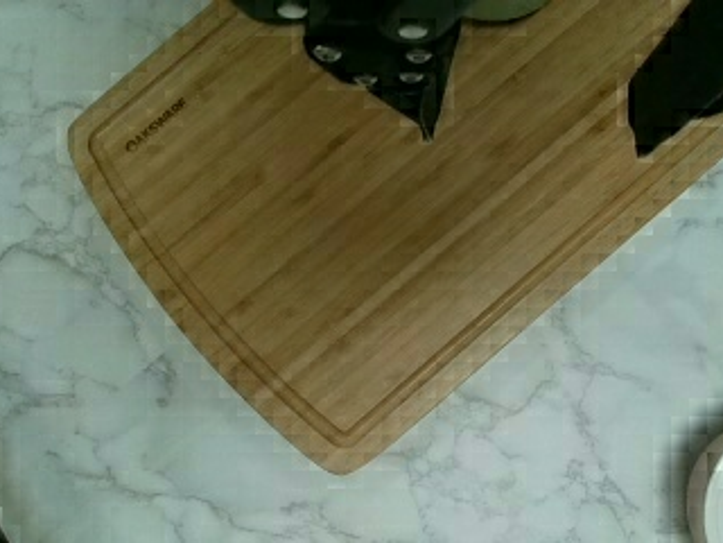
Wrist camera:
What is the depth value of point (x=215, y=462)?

45.1 centimetres or so.

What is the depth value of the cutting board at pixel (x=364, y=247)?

44.3 centimetres or so.

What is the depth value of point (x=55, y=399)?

46.6 centimetres or so.

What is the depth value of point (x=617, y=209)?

43.7 centimetres or so.

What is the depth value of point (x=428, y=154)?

44.7 centimetres or so.

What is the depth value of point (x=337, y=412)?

43.4 centimetres or so.

